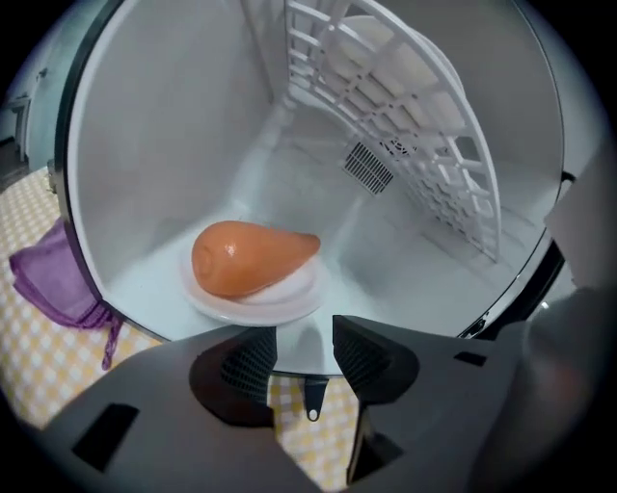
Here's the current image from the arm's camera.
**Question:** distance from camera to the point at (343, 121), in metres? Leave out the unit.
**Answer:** 0.142

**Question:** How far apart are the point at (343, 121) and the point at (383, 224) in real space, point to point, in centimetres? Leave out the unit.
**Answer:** 16.5

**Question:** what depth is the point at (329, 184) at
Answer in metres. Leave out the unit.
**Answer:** 0.183

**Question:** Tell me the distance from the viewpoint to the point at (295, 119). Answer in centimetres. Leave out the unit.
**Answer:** 13.6

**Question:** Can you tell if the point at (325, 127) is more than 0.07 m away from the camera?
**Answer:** Yes

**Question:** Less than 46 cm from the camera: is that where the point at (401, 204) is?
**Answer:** Yes

